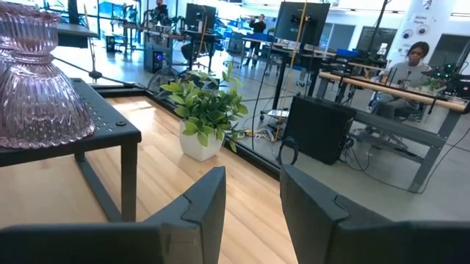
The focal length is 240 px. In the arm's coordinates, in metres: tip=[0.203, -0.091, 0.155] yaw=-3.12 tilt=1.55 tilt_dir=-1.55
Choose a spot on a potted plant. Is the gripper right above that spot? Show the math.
Potted plant: pixel (209, 108)
Spot straight below the gripper: below the picture
Error right in the picture ≈ -0.041 m
Error up in the picture ≈ 0.307 m
Picture right, in the arm's axes = (cos(yaw), sin(yaw)) = (cos(-3.12), sin(-3.12)) = (-1.000, -0.022)
Picture up, in the arm's axes = (-sin(yaw), cos(yaw)) = (0.022, -1.000)
Move = error right * picture right + error up * picture up = -0.041 * (-1.000, -0.022) + 0.307 * (0.022, -1.000) = (0.048, -0.306) m
Target = tip + move = (0.203, -0.091) + (0.048, -0.306) = (0.251, -0.397) m
Distance to move = sqrt(0.048^2 + (-0.306)^2) = 0.310 m
Lined up (within 0.02 m)? 0.310 >= 0.02, so no
